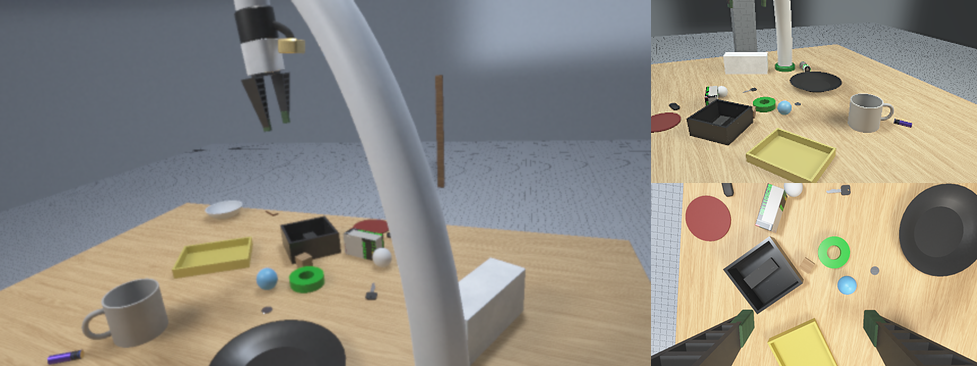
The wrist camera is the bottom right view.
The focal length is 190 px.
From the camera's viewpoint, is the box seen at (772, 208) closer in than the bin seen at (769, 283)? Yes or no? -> Yes.
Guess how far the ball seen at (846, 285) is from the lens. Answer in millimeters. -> About 403 millimeters.
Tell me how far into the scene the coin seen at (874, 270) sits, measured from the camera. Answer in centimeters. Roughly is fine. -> About 44 centimeters.
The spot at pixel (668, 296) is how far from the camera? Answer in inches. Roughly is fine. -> About 45 inches.
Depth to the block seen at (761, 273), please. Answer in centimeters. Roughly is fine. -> About 42 centimeters.
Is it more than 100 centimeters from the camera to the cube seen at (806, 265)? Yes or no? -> No.
